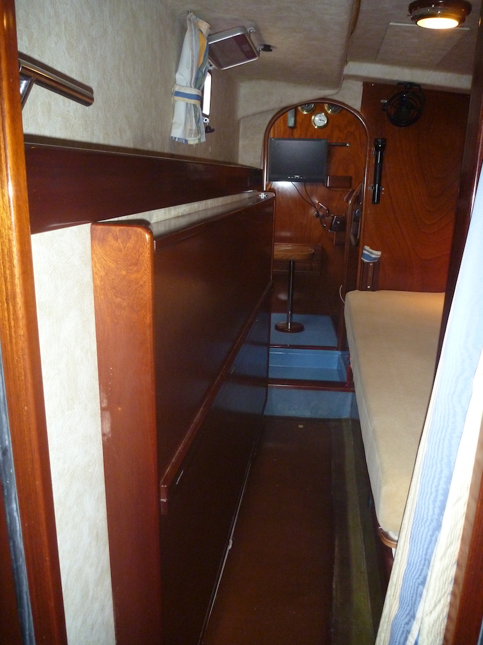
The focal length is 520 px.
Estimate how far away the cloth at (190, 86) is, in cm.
156.1
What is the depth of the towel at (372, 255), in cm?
270.8
